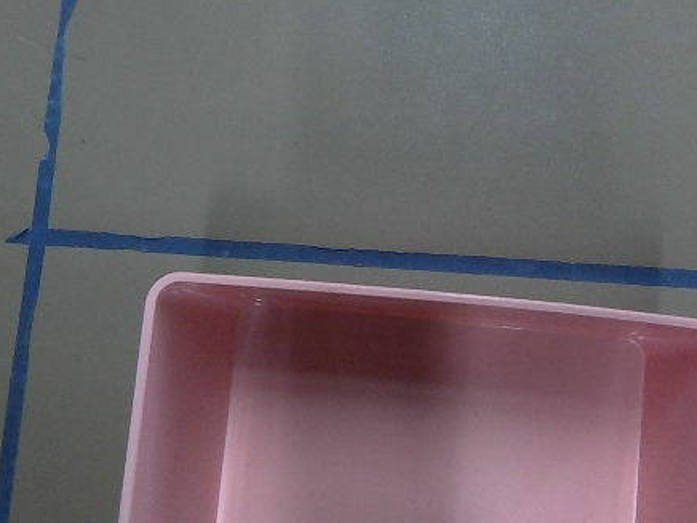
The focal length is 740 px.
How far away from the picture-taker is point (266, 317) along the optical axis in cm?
42.0

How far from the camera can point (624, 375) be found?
38.8 centimetres

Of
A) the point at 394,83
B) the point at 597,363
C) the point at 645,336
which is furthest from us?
the point at 394,83

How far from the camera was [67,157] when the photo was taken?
448mm

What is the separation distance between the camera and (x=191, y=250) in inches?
17.02

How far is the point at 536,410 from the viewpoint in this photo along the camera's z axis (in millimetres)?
394

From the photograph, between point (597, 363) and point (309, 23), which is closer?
point (597, 363)

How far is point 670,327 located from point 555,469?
12.7 centimetres

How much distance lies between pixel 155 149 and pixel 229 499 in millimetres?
203

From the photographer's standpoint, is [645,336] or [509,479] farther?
[509,479]

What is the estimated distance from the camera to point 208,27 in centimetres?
44.0

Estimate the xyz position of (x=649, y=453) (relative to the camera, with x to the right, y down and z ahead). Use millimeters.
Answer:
(153, 97, 369)

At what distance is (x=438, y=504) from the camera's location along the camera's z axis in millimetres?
399

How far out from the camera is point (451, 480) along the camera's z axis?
1.308 feet

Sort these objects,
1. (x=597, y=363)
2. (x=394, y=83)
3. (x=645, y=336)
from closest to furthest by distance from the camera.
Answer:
1. (x=645, y=336)
2. (x=597, y=363)
3. (x=394, y=83)

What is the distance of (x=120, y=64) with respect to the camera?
0.447 m

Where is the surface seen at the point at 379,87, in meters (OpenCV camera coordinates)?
(0.018, -0.100, 0.422)

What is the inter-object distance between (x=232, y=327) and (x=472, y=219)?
0.476 feet

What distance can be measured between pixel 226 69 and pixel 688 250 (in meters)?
0.282

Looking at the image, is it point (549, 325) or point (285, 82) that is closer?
point (549, 325)

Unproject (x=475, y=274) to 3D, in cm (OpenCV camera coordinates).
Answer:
(7.1, 0.7, 40.7)

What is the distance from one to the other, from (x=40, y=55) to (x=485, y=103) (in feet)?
0.881

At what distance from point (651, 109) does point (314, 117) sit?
0.625ft
